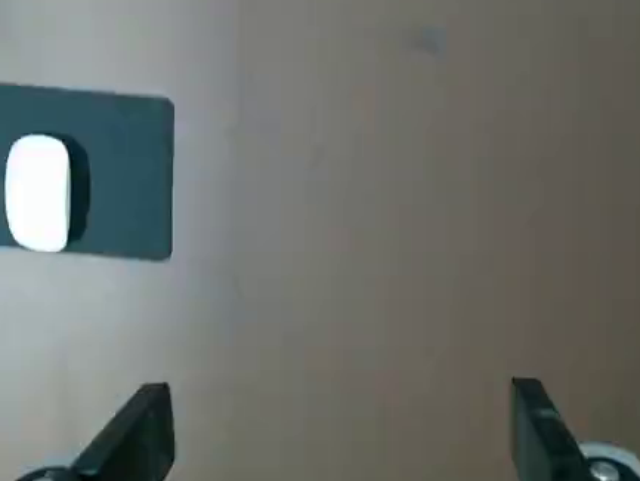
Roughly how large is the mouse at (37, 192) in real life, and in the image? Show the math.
True span ≈ 11.4 cm
Endpoints: (37, 135), (37, 250)
Span in pixels = 250 - 135 = 115 px
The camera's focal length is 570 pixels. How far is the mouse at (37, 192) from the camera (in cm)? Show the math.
Depth = focal length · true span / span in pixels = 570 · 11.4 / 115 = 56.5 cm
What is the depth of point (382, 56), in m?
0.533
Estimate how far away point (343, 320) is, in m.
0.582
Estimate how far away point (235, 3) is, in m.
0.526
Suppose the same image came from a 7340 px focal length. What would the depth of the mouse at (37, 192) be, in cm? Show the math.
Depth = focal length · true span / span in pixels = 7340 · 11.4 / 115 = 727.6 cm
